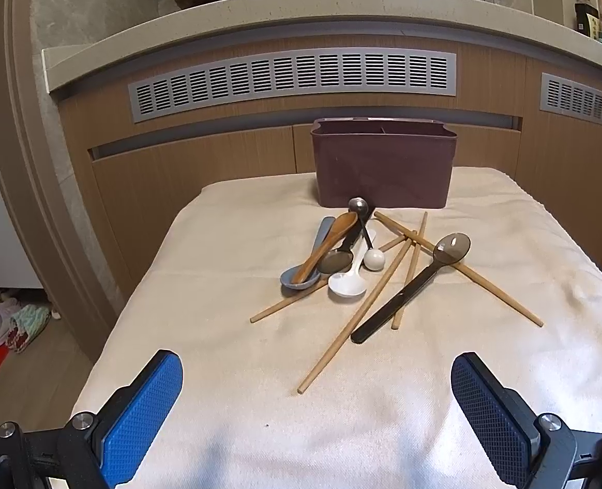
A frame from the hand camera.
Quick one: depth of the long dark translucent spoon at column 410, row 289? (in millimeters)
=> The depth is 268 millimeters.
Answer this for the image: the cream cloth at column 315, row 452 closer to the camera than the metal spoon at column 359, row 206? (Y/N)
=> Y
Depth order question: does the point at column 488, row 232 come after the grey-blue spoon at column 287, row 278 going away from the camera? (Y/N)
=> Y
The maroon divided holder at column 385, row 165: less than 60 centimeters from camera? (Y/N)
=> Y
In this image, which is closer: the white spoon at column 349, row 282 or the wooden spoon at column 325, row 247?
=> The closer one is the white spoon.
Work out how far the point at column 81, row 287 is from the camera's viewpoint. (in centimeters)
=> The depth is 59.7 centimeters.
